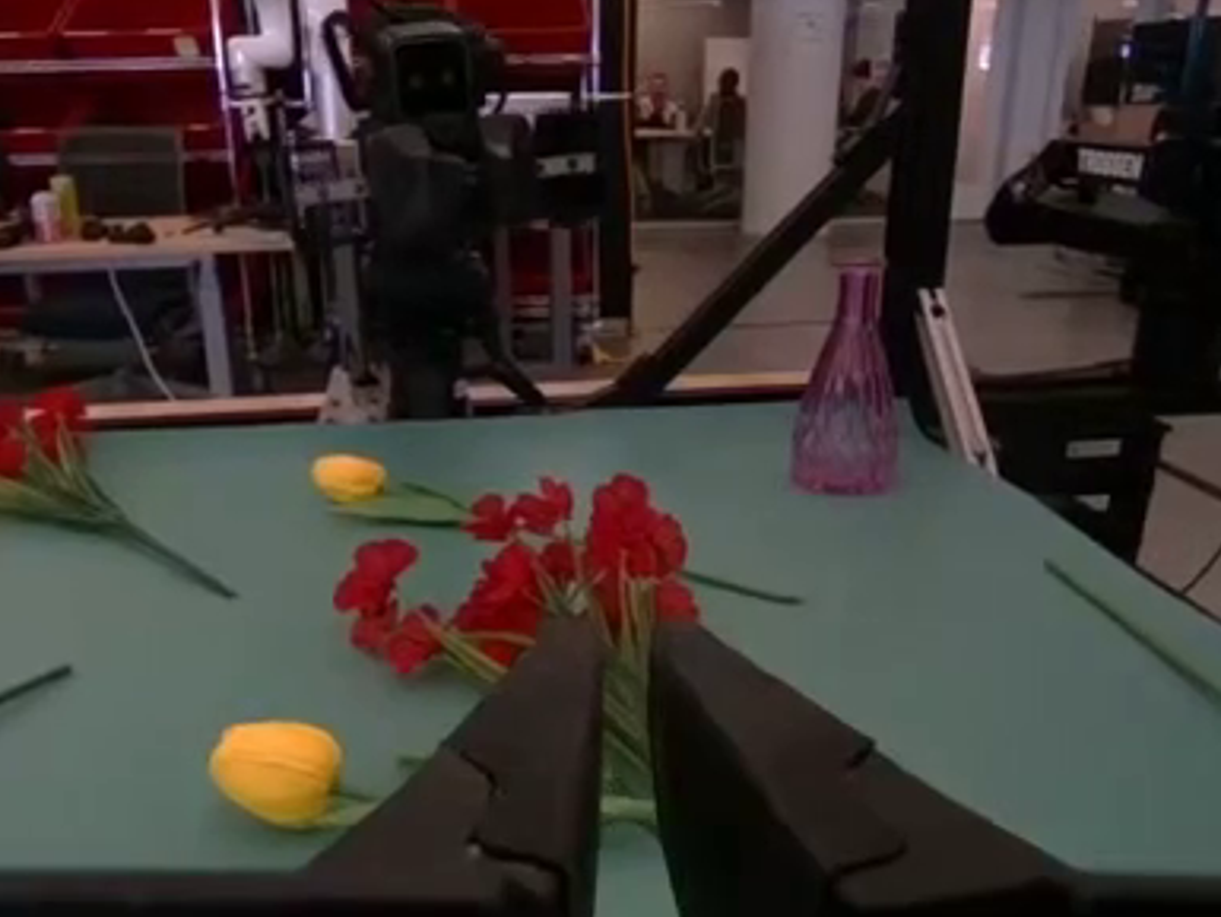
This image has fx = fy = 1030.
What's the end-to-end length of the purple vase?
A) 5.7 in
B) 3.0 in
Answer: A)
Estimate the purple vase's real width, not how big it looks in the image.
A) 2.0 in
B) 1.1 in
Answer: A)
